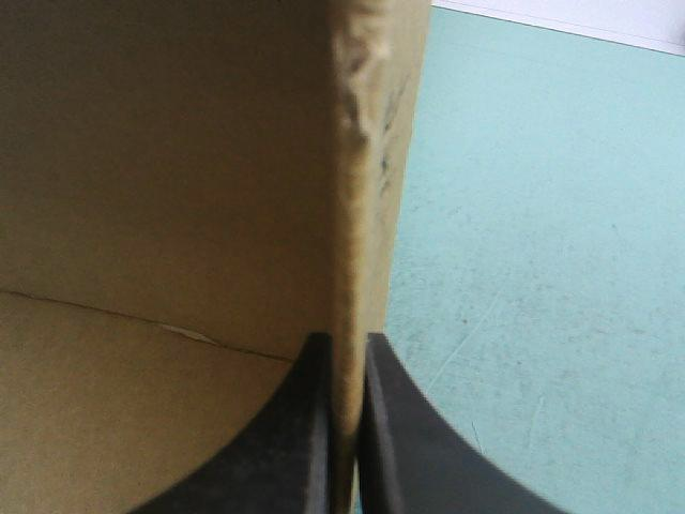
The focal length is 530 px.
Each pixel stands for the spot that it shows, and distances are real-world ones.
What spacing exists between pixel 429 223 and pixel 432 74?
14.9 cm

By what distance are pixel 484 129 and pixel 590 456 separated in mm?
216

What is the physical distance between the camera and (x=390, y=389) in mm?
92

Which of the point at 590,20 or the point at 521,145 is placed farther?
the point at 590,20

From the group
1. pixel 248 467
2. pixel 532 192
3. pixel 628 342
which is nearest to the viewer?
pixel 248 467

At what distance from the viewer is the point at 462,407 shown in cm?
24.0

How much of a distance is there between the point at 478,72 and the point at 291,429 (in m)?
0.38

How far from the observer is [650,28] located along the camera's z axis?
18.12 inches

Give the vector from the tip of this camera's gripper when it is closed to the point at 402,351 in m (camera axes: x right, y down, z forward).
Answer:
(0.029, 0.026, 0.133)

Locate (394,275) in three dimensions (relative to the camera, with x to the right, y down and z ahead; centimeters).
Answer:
(2.9, 2.4, 28.3)

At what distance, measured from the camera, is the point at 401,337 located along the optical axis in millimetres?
260

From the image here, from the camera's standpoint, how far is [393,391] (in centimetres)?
9.1

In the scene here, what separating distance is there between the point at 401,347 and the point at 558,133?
0.672 feet

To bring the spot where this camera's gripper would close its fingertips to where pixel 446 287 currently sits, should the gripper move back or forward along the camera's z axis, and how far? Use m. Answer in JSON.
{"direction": "forward", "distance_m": 0.158}

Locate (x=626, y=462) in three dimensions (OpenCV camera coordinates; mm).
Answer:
(122, 99, 229)

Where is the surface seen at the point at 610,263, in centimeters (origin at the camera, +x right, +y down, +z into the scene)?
(15.0, 1.8, 29.7)

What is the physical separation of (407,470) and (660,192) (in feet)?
1.10

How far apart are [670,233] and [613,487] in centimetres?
16.2

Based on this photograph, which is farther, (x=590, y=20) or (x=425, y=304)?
(x=590, y=20)

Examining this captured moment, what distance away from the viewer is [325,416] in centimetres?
8.5

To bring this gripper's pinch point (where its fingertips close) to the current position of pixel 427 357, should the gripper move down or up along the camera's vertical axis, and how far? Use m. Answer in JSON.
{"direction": "down", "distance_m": 0.028}

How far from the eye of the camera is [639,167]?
1.146 ft

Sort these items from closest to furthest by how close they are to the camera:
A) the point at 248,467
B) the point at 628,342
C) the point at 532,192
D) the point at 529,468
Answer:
the point at 248,467 < the point at 529,468 < the point at 628,342 < the point at 532,192

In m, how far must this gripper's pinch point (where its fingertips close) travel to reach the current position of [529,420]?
0.15

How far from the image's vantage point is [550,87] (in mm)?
401

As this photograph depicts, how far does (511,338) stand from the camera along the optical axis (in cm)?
26.3

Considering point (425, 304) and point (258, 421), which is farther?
point (425, 304)
